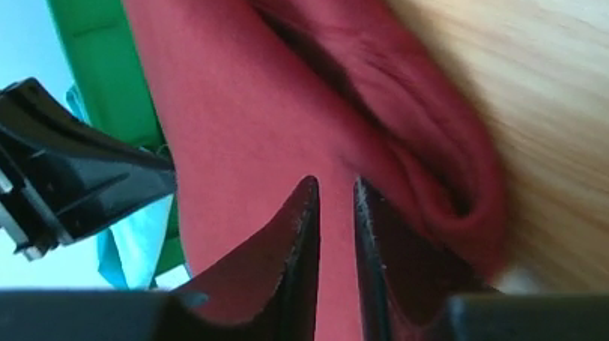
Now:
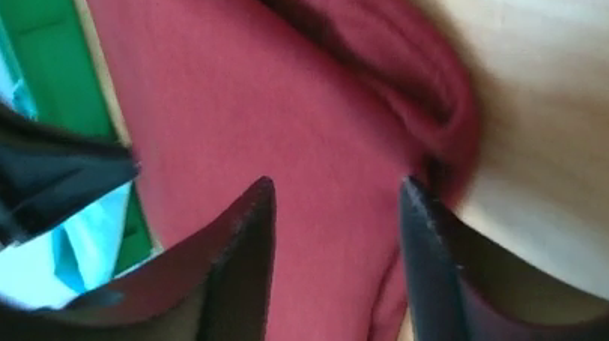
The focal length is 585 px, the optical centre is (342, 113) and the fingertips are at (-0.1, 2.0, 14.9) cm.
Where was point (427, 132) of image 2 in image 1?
[446, 217]
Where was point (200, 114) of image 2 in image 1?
[221, 155]
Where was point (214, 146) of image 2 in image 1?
[233, 183]
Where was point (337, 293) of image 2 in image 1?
out of view
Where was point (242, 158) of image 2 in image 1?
[260, 199]
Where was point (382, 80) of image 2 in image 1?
[403, 149]
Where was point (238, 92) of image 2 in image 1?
[256, 132]
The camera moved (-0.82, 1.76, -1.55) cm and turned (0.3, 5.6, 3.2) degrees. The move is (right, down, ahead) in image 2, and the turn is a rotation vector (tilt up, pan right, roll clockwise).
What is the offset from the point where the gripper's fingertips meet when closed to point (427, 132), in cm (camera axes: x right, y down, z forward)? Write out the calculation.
Match in image 1: (446, 217)
Lens distortion: small
Corrected for the turn = (446, 217) rotated by (-0.3, -5.6, -3.2) degrees = (394, 214)
Shift in y = 214 - 132 = 82 px
Pixels from centre = 214 - 113 = 101 px
Depth = (focal length · move down - pixels from centre · move ahead) / shift = (585 · 1.76 - 101 · (-1.55)) / 82 = (1029.6 - (-156.55)) / 82 = 1186.15 / 82 = 14.5 cm
Right of the camera = (x - centre x) · depth / focal length = (427 - 342) · 14.5 / 585 = 2.1 cm
Down from the camera = (y - centre y) · depth / focal length = (132 - 113) · 14.5 / 585 = 0.5 cm
Offset = (right, down, depth) - fingertips = (2.1, 0.5, 14.5) - (-0.1, 2.0, 14.9) = (2.2, -1.5, -0.4) cm
Is that point where the fingertips would close? maybe
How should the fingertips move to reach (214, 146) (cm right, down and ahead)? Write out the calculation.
Match in image 1: (233, 183)
Lens distortion: small
Corrected for the turn = (233, 183) rotated by (-0.3, -5.6, -3.2) degrees = (177, 196)
Shift in y = 196 - 146 = 50 px
Pixels from centre = 196 - 113 = 83 px
Depth = (focal length · move down - pixels from centre · move ahead) / shift = (585 · 1.76 - 83 · (-1.55)) / 50 = (1029.6 - (-128.65)) / 50 = 1158.25 / 50 = 23.2 cm
Right of the camera = (x - centre x) · depth / focal length = (214 - 342) · 23.2 / 585 = -5.1 cm
Down from the camera = (y - centre y) · depth / focal length = (146 - 113) · 23.2 / 585 = 1.3 cm
Offset = (right, down, depth) - fingertips = (-5.1, 1.3, 23.2) - (-0.1, 2.0, 14.9) = (-5.0, -0.7, 8.3) cm
Is that point where the fingertips would close? no
